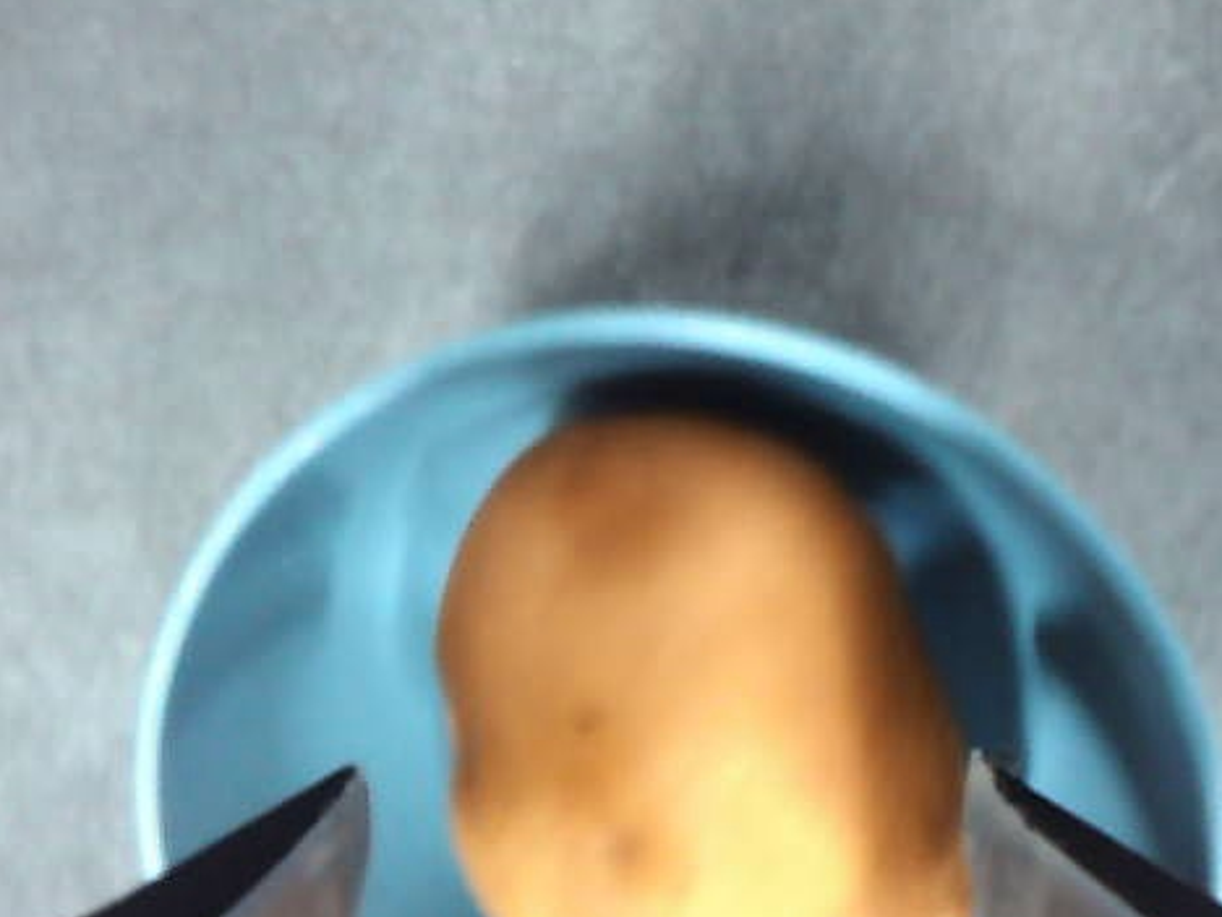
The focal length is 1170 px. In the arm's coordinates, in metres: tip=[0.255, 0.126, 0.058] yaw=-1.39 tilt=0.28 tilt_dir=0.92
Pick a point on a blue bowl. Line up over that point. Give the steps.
Blue bowl: at (288, 675)
Spot straight below the gripper: (677, 795)
Offset right in the image ≈ -0.057 m
Offset up in the image ≈ 0.006 m
Image right, in the arm's axes = (cos(yaw), sin(yaw)) = (cos(-1.39), sin(-1.39)) = (0.180, -0.984)
Image up, in the arm's axes = (-sin(yaw), cos(yaw)) = (0.984, 0.180)
Move = offset right × image right + offset up × image up = -0.057 × (0.180, -0.984) + 0.006 × (0.984, 0.180) = (-0.004, 0.057) m
Goal = tip + move = (0.255, 0.126) + (-0.004, 0.057) = (0.251, 0.183) m
Distance to move = √((-0.004)² + 0.057²) = 0.057 m
Lined up before the move (within 0.02 m)? 0.057 ≥ 0.02, so no
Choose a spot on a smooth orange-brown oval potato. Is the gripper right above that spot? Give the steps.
Smooth orange-brown oval potato: at (714, 756)
Spot straight below the gripper: (677, 795)
Offset right in the image ≈ 0.004 m
Offset up in the image ≈ 0.005 m
Image right, in the arm's axes = (cos(yaw), sin(yaw)) = (cos(-1.39), sin(-1.39)) = (0.180, -0.984)
Image up, in the arm's axes = (-sin(yaw), cos(yaw)) = (0.984, 0.180)
Move = offset right × image right + offset up × image up = 0.004 × (0.180, -0.984) + 0.005 × (0.984, 0.180) = (0.006, -0.003) m
Goal = tip + move = (0.255, 0.126) + (0.006, -0.003) = (0.261, 0.123) m
Distance to move = √(0.006² + (-0.003)²) = 0.007 m
Lined up (within 0.02 m)? 0.007 < 0.02, so yes
